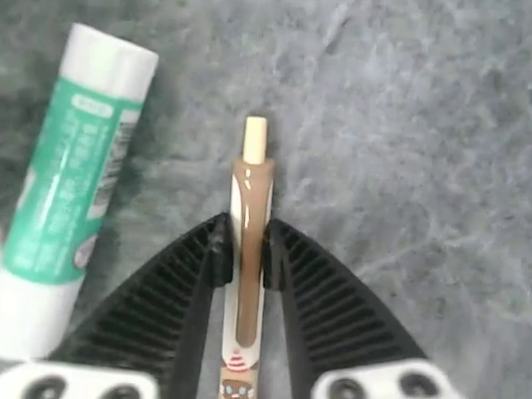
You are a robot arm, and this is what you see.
> Work out how far the brown pen is from the camera's viewpoint. Answer in a sentence.
The brown pen has a depth from the camera of 4.5 in.
> I need the length of the glue stick. Answer in a sentence.
In real life, the glue stick is about 3.2 in long.
> Tell me the distance from the camera to the glue stick. Tell me briefly.
The glue stick is at a depth of 4.0 in.
